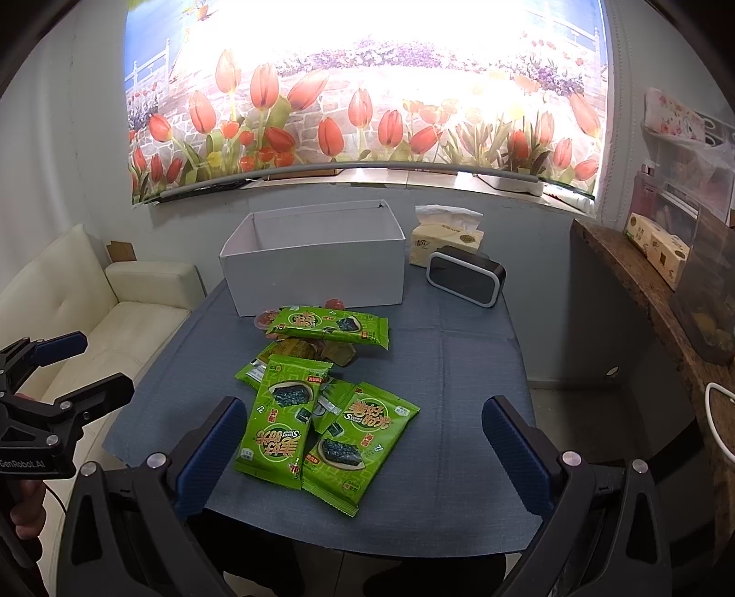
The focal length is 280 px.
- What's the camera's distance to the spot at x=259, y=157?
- about 0.640 m
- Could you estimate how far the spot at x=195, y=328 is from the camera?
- about 0.436 m
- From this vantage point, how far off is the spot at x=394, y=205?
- about 0.698 m
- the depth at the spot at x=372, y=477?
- about 0.235 m
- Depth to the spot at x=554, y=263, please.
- about 0.686 m
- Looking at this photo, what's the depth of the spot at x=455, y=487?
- about 0.232 m
